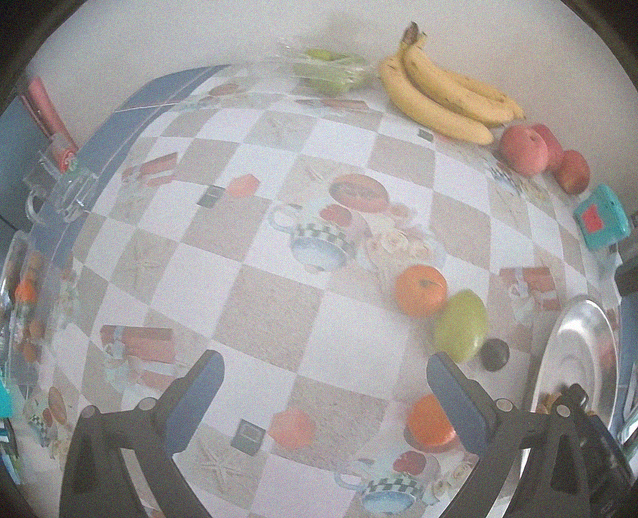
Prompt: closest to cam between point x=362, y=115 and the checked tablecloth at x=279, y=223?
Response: The checked tablecloth at x=279, y=223

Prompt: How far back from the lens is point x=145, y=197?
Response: Roughly 20.1 cm

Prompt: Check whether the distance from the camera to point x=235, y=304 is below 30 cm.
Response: Yes

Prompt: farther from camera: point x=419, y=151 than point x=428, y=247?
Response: Yes

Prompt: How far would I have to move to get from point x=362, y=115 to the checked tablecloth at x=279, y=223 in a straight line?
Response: Roughly 17.8 cm

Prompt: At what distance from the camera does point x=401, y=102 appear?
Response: Roughly 22.8 cm

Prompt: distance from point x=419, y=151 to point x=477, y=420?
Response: Roughly 24.9 cm

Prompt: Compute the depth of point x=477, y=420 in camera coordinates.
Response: Roughly 6.0 cm

